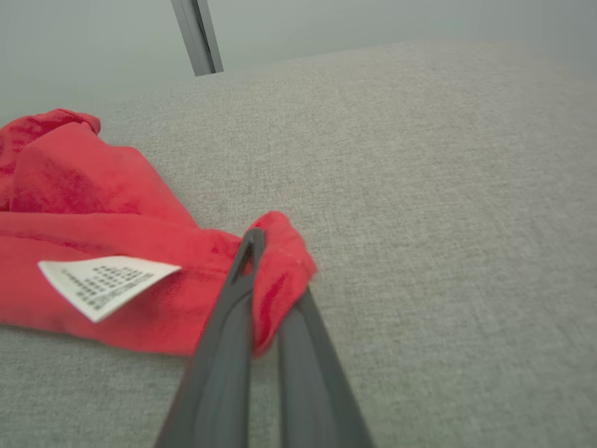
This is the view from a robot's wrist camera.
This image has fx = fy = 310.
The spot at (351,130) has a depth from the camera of 213 mm.
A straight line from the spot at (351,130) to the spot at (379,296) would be 126 mm long.
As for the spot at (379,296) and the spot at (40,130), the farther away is the spot at (40,130).
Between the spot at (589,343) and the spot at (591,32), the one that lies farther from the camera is the spot at (591,32).
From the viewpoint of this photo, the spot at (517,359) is 109 mm away.
